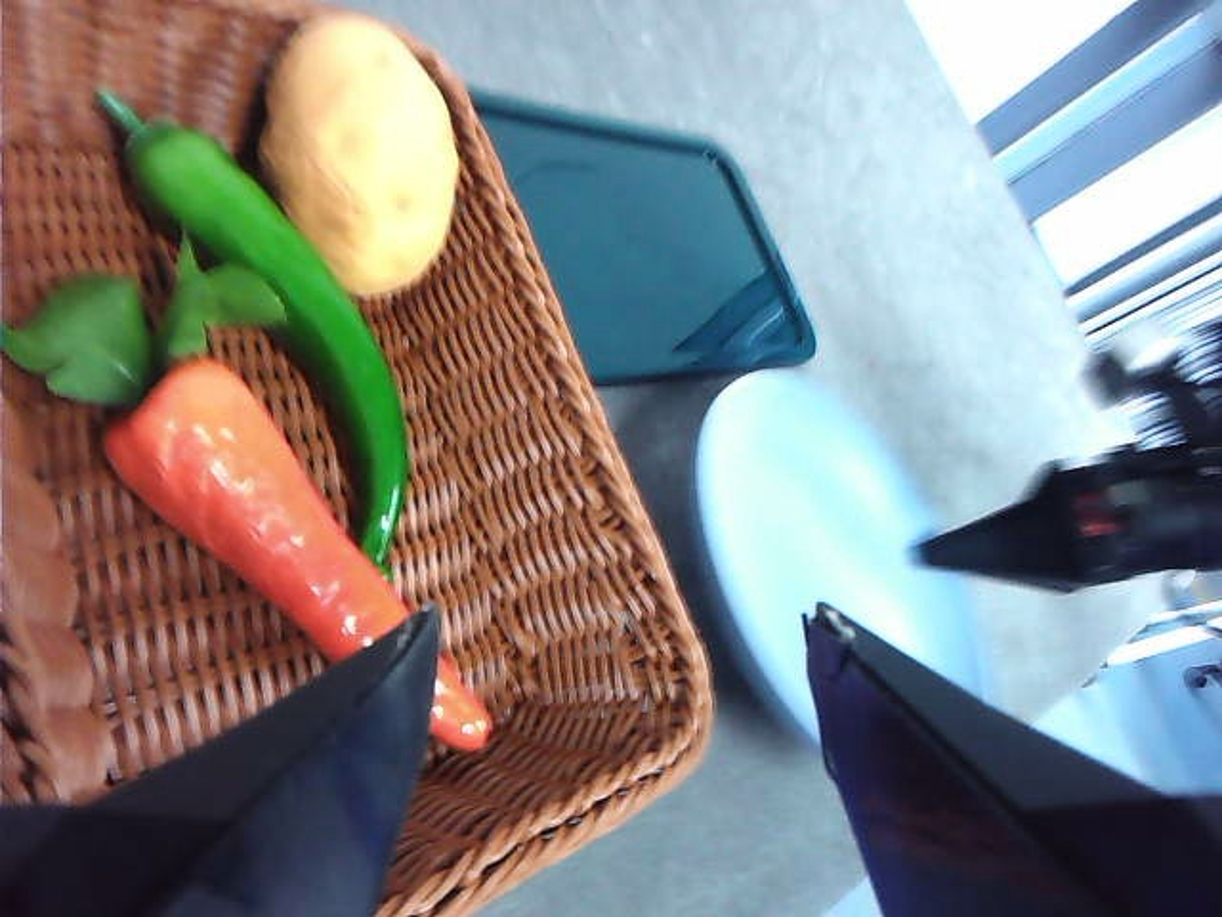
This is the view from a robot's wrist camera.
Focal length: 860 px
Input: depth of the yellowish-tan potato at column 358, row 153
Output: The camera is 28.3 centimetres from the yellowish-tan potato at column 358, row 153.
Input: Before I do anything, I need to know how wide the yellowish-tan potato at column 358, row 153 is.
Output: About 6.7 centimetres, judging by the image.
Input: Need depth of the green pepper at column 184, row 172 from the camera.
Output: The depth is 27.1 centimetres.
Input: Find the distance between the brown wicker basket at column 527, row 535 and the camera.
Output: The depth is 31.2 centimetres.
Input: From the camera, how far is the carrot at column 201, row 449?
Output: Depth: 23.5 centimetres.
